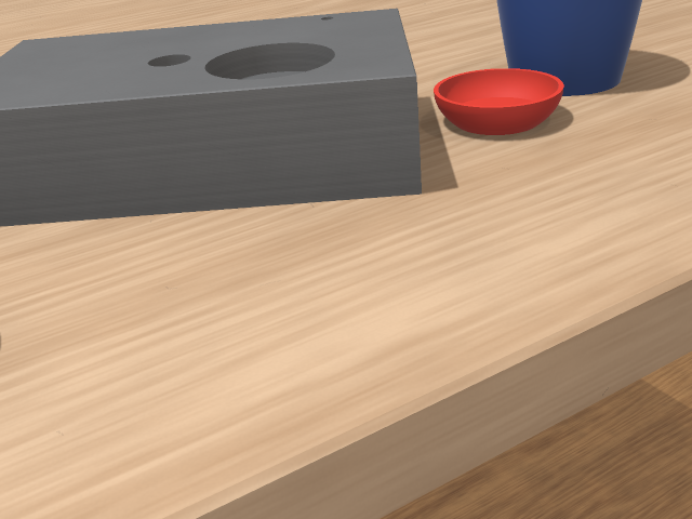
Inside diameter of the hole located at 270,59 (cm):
5
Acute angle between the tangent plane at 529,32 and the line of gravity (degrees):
9
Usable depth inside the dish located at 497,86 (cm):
1
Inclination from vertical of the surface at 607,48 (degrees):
10
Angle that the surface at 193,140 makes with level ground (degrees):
90
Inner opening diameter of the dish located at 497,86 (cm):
5
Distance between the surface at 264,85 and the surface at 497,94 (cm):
13
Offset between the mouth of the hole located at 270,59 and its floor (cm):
1
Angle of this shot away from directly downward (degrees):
62
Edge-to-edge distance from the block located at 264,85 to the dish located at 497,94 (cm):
1
